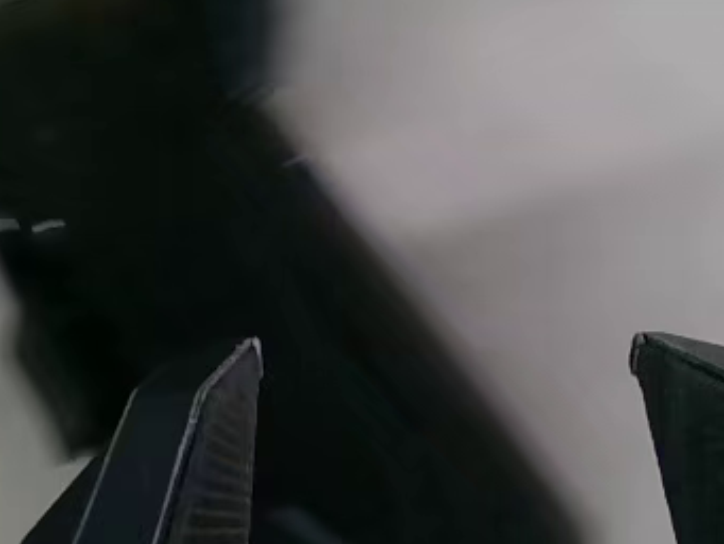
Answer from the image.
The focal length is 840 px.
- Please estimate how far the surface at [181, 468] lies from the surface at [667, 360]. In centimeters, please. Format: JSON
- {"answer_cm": 5.6}
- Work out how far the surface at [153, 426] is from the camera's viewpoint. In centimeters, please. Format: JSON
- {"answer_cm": 7.2}
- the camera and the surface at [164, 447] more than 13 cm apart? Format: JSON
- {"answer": false}
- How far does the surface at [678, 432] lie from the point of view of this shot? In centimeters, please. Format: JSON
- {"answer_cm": 9.1}
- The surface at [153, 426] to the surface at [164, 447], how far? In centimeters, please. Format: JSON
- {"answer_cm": 0.3}
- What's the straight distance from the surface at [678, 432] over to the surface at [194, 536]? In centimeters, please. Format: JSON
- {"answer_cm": 5.3}
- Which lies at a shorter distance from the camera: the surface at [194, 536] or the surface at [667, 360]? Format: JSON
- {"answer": "surface at [194, 536]"}
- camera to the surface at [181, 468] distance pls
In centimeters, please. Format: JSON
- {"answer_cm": 6.8}
